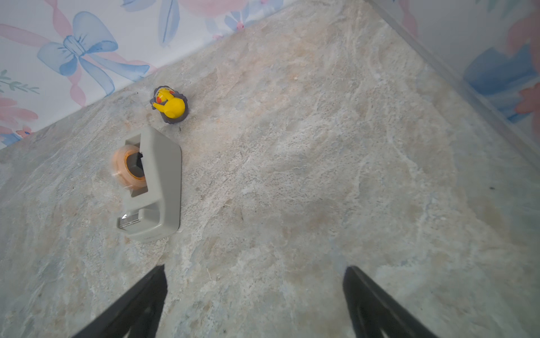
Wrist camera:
Operator question: is the small yellow figurine on the right of the gripper?
no
Determine whether the grey tape dispenser is positioned to the right of the gripper in the frame.
no
For the hand to aim right at the small yellow figurine, up or down according to its camera?
up
How much does the wrist need to advance for the fingertips to be even with the small yellow figurine in centimeters? Digits only.
21.4
